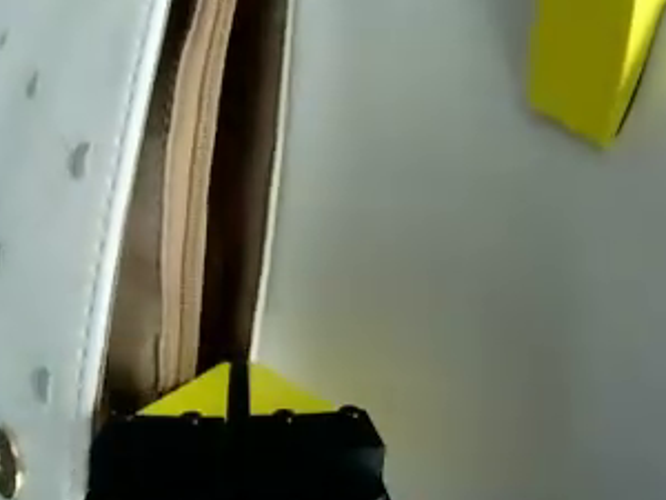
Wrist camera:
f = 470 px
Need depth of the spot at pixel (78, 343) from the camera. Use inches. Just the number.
3.3

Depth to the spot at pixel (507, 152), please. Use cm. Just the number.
9.6

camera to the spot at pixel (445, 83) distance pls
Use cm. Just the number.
10.3

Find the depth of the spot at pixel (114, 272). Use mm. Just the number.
85

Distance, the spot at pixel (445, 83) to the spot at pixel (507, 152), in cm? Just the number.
2.2

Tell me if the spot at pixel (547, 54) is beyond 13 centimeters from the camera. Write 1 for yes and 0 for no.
0

